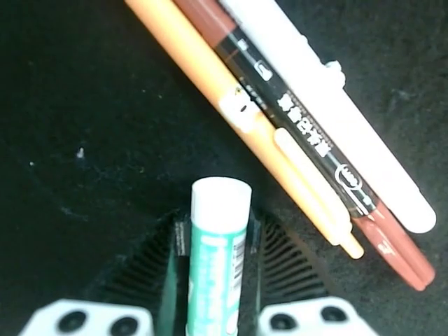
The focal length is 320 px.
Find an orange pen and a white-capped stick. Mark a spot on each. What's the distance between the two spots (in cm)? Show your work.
Orange pen: at (185, 66), depth ≈ 10.0 cm
White-capped stick: at (216, 272), depth ≈ 11.4 cm
Gap across the image ≈ 7.0 cm
Depth gap = 11.4 - 10.0 = 1.4 cm
Distance = sqrt(gap across the image^2 + depth gap^2) = sqrt(7.0^2 + 1.4^2) = 7.1 cm
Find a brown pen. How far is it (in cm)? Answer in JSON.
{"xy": [302, 125], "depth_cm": 10.5}
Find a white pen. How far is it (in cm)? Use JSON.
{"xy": [350, 133], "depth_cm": 10.5}
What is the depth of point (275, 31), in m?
0.095
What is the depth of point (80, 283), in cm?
14.3
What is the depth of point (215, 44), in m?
0.098
